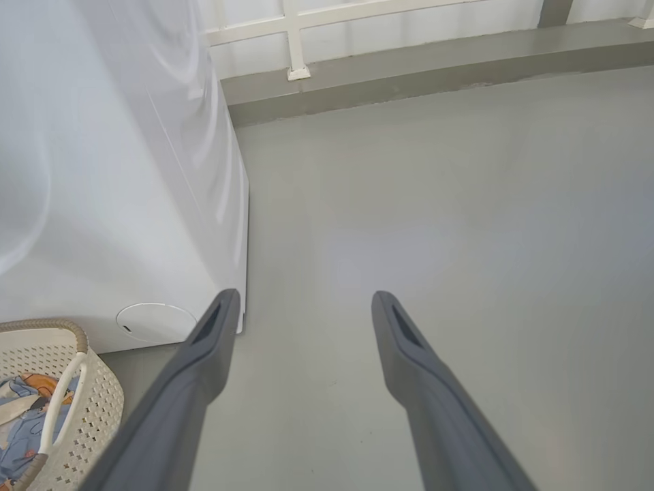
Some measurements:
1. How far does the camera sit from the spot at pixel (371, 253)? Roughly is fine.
I'd say 0.60m.
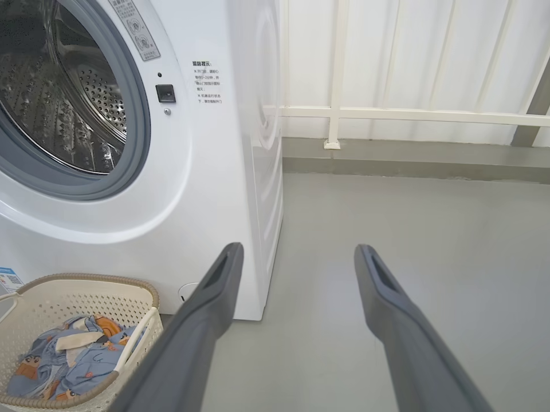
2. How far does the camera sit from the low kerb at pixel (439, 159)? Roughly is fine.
I'd say 1.07m.
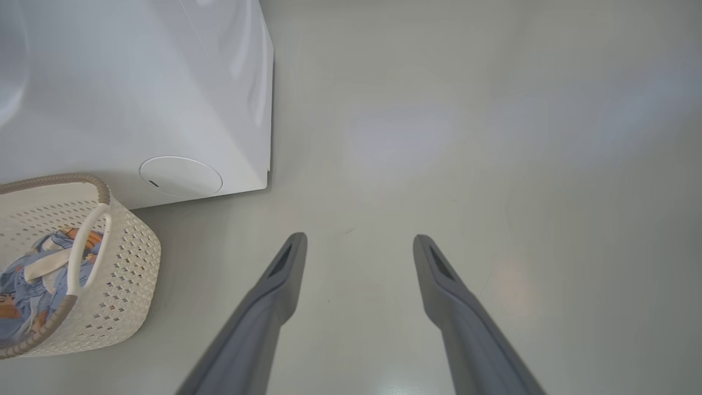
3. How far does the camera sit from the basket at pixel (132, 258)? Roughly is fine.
I'd say 0.34m.
